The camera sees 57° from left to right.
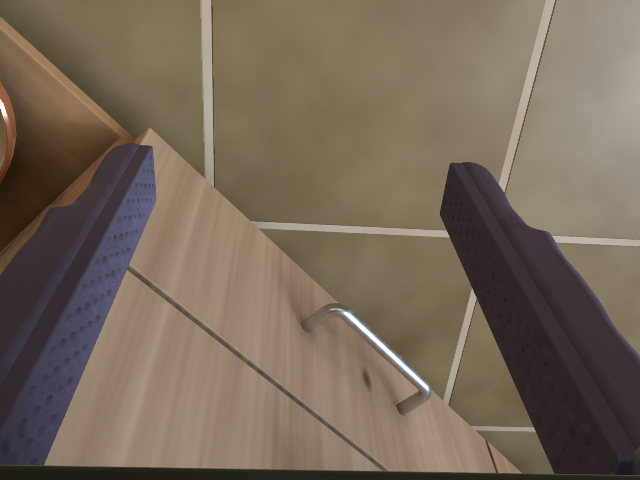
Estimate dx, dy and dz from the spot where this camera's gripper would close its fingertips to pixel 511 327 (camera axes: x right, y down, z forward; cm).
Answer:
(4.3, 3.4, -4.9)

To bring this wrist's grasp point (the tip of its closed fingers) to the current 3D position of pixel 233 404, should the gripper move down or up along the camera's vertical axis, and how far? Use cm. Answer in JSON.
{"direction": "down", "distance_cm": 12.0}

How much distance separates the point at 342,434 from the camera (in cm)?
46.3

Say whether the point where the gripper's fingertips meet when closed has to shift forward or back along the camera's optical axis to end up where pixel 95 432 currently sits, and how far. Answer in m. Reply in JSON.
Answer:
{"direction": "forward", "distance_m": 0.108}

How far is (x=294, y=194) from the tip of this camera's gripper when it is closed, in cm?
50.6

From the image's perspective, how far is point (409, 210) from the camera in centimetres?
68.8

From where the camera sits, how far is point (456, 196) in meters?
0.157

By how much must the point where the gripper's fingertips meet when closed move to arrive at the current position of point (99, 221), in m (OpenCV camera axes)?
(-0.041, 0.013, -0.044)

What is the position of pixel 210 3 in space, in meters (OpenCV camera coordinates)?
(-0.104, -0.225, 0.565)

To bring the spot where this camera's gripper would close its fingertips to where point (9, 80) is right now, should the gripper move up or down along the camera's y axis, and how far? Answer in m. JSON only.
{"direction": "up", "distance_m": 0.112}

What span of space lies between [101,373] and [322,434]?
7.54 inches

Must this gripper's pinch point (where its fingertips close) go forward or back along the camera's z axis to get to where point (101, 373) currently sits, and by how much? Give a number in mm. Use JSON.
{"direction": "forward", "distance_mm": 133}

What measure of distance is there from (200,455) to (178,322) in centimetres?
8.9

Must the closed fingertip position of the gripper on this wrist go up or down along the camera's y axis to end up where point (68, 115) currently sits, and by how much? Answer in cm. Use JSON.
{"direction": "up", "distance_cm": 8.7}

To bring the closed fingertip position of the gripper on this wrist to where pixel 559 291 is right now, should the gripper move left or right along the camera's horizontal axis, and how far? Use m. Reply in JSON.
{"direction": "right", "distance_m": 0.050}

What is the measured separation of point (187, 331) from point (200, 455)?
0.278ft

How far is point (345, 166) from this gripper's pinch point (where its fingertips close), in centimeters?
49.4

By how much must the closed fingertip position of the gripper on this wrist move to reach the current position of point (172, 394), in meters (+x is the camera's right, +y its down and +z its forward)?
(-0.078, 0.103, 0.166)

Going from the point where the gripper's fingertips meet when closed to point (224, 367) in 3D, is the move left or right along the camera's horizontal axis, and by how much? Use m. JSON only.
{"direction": "left", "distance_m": 0.057}

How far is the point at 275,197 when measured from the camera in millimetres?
673
